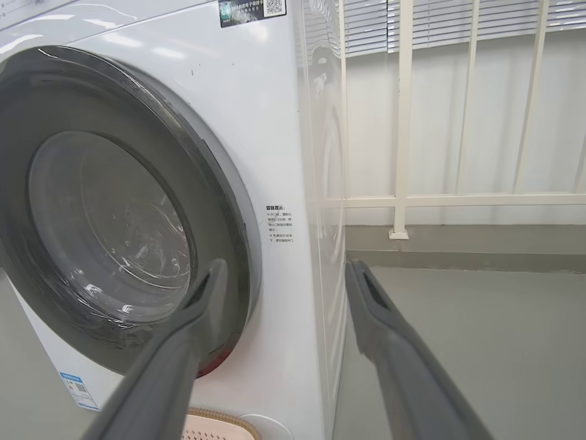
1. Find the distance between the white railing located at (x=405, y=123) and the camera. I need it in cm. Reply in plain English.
It's about 112.9 cm away.
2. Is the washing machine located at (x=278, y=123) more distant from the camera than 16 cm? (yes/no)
Yes
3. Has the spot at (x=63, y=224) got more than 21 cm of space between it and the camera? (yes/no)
Yes
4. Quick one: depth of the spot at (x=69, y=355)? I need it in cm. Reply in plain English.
Looks like 56.5 cm.
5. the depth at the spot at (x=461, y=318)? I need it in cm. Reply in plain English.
It's about 89.3 cm away.
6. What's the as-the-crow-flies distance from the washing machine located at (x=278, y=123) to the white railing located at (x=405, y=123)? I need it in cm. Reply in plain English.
It's about 94.6 cm.
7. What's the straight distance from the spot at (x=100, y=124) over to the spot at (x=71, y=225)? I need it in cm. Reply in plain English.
Around 23.9 cm, point to point.
